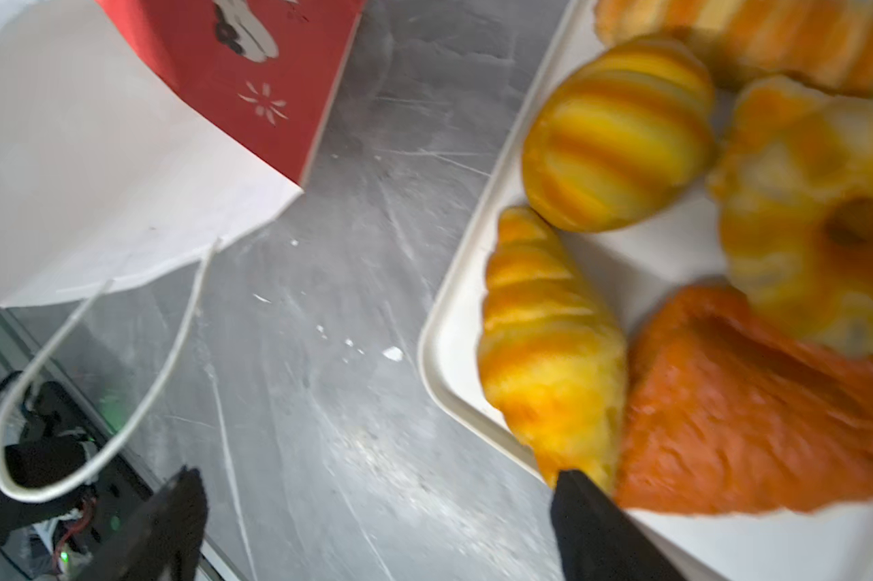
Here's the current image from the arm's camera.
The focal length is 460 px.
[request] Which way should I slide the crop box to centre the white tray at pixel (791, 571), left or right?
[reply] right
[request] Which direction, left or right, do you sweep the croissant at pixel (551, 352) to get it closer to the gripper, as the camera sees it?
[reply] left
